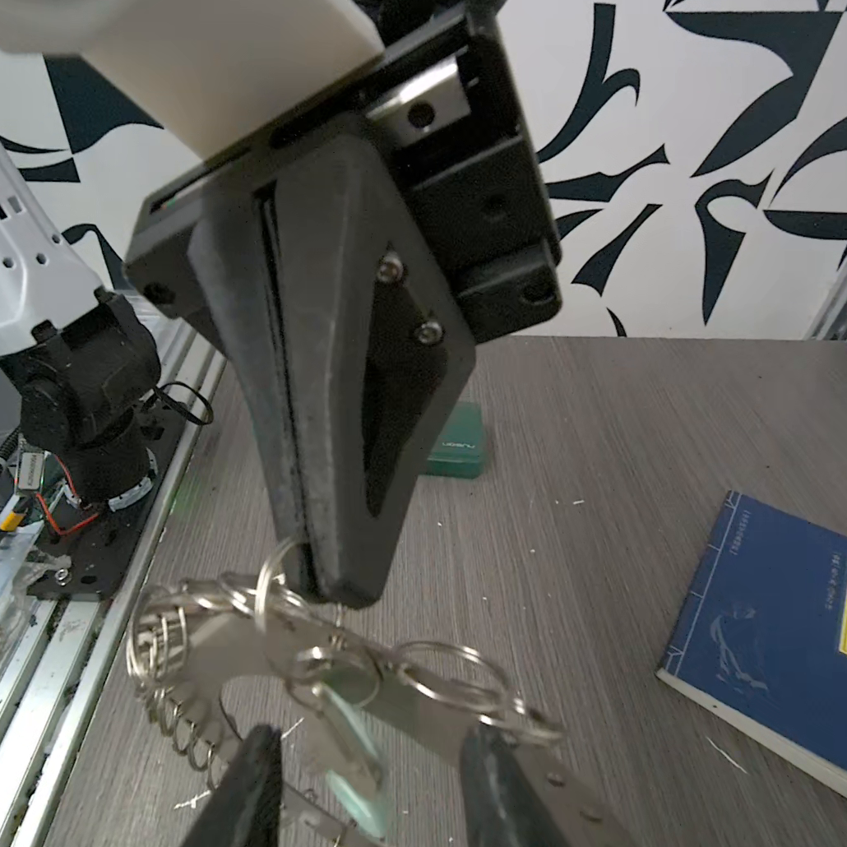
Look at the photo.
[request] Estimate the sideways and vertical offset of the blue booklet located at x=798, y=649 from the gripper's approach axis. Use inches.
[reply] 10.7 inches right, then 7.3 inches down
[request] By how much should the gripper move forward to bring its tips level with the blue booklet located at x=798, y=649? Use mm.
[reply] 192 millimeters
